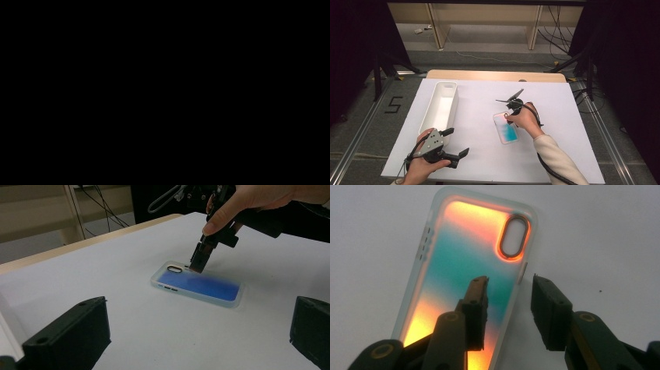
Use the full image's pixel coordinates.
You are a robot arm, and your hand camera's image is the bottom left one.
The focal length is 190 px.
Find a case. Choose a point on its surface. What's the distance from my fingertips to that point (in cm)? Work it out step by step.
Where the fingertips would meet: at (200, 302), depth ~ 11.4 cm
Case: at (198, 287), depth ~ 32.3 cm
Forward = object depth - fingertip depth = 32.3 - 11.4 = 20.9 cm
Right of the fingertips ~ 1.4 cm
Down from the fingertips ~ -1.2 cm
Distance = sqrt(forward**2 + right**2 + down**2) = sqrt(20.9**2 + 1.4**2 + (-1.2)**2) = 21.0 cm
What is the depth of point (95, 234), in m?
1.827
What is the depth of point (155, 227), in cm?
56.2
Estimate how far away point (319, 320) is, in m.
0.075
